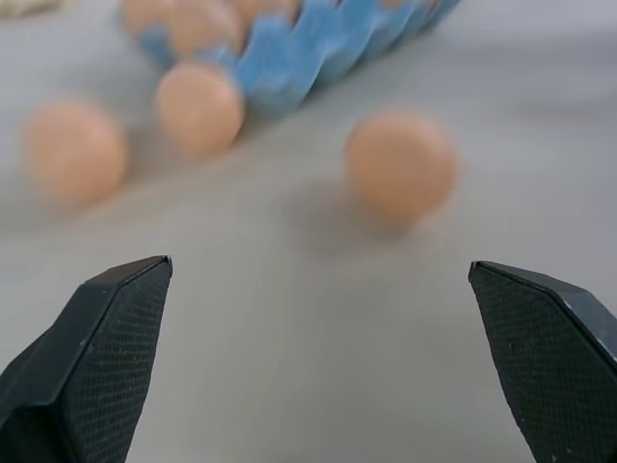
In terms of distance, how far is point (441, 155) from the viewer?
0.595 feet

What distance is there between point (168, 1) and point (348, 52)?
114 millimetres

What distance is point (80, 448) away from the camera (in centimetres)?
5.8

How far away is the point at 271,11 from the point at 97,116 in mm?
140

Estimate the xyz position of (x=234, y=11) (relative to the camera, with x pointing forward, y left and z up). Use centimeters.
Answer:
(27.5, 4.6, 13.6)

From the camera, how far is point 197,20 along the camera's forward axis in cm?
26.2

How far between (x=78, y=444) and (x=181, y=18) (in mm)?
262

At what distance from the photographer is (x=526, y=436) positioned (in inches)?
3.10

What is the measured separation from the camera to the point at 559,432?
0.071 meters

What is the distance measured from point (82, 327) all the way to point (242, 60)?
207 mm

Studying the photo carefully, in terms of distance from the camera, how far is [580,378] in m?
0.067

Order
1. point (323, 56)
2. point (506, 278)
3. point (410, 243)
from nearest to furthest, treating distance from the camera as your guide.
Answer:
point (506, 278), point (410, 243), point (323, 56)

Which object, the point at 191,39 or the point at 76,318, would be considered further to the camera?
the point at 191,39

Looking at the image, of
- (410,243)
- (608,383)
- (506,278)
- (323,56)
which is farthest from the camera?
(323,56)

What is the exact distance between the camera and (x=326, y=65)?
0.254 metres

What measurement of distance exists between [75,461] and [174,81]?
0.592ft

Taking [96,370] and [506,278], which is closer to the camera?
[96,370]

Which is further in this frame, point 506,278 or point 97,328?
point 506,278

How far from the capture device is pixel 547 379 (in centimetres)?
7.4

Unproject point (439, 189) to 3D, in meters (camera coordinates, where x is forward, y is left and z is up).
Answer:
(0.183, -0.053, 0.017)

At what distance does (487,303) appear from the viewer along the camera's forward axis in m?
0.097

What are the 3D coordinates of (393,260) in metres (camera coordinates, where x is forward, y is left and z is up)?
(0.174, -0.033, -0.011)
